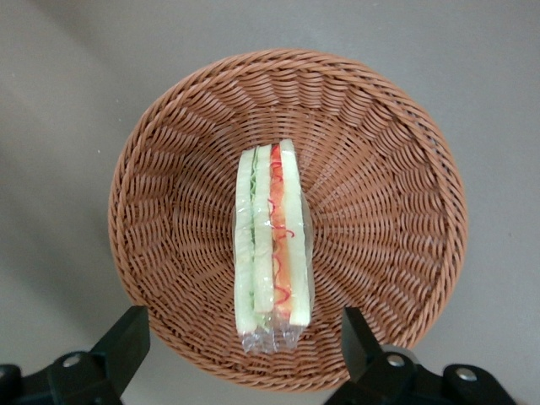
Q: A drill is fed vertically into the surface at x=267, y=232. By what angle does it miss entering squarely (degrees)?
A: 43
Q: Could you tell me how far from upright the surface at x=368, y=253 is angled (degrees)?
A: 87
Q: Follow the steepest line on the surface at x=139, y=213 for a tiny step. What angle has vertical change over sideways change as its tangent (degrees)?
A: 59
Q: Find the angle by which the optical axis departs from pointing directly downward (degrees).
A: 13
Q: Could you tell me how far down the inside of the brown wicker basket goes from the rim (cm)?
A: 4.7
